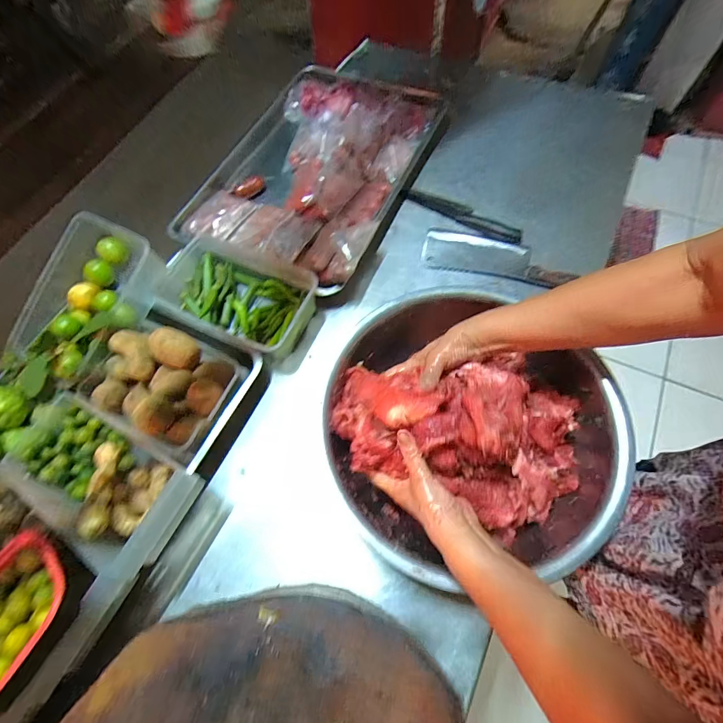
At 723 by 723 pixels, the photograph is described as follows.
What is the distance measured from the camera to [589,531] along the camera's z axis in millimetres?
400

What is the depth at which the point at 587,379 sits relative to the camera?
53.4 cm

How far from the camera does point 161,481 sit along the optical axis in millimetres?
473

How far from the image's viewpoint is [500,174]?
812 millimetres

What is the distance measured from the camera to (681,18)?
1204mm

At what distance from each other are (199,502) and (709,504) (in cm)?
62.2

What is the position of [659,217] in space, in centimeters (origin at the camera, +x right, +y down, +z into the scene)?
(120.4, -58.1, 148.5)

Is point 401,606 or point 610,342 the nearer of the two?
point 610,342

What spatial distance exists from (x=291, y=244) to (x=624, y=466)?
58.5 centimetres

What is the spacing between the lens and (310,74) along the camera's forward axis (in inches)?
35.25

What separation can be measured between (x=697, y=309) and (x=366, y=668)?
0.47 m

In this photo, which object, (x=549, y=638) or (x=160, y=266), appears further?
(x=160, y=266)

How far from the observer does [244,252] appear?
26.21 inches

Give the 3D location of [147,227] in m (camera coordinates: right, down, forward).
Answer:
(-0.923, -0.579, 1.586)

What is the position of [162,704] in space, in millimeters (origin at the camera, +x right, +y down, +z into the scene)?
(-203, 351, 375)

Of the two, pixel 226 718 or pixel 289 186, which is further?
pixel 289 186

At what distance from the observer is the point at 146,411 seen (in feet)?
1.68

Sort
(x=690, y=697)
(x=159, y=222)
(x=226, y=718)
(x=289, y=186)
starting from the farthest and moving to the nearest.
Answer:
(x=159, y=222) → (x=289, y=186) → (x=226, y=718) → (x=690, y=697)

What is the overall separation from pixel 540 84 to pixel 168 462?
113.0cm

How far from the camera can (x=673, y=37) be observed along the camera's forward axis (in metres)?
1.25

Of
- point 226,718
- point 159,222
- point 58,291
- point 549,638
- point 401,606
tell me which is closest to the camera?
point 549,638

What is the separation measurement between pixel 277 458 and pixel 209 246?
399 mm

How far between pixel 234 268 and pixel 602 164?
0.93 meters
